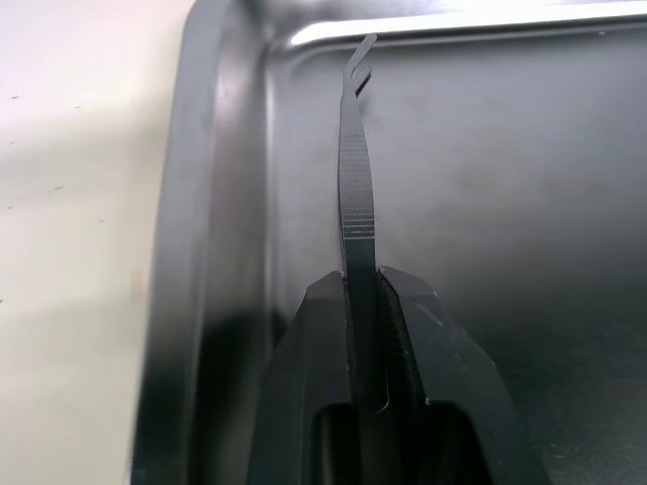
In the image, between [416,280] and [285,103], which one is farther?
[285,103]

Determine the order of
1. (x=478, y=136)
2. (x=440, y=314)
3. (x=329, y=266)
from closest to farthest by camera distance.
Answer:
1. (x=440, y=314)
2. (x=329, y=266)
3. (x=478, y=136)

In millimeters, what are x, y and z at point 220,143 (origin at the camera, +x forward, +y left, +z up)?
(113, 29, 28)

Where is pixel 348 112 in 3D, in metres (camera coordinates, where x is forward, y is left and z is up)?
(0.115, -0.007, 0.038)

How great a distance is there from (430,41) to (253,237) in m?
0.109

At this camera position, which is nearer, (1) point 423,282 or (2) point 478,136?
(1) point 423,282

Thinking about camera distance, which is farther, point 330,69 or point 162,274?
point 330,69

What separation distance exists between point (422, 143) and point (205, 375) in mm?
97

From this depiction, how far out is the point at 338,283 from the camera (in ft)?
0.275

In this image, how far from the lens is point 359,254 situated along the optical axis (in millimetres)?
93

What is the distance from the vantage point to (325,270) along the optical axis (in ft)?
0.349

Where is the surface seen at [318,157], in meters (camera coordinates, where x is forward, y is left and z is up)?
(0.127, 0.002, 0.027)

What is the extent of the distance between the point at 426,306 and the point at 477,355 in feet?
0.043

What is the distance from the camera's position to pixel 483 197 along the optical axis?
12.2cm

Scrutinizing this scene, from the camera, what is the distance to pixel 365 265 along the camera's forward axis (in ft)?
0.303

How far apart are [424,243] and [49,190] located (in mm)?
129

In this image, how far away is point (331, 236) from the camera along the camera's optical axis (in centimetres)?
11.2

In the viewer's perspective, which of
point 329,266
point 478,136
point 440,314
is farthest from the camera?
point 478,136

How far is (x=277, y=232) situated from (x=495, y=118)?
8.6 centimetres

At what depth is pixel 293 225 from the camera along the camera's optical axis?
0.115 m

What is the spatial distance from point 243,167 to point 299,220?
0.91 inches

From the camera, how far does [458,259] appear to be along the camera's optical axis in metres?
0.113

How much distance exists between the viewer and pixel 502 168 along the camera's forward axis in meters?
0.127
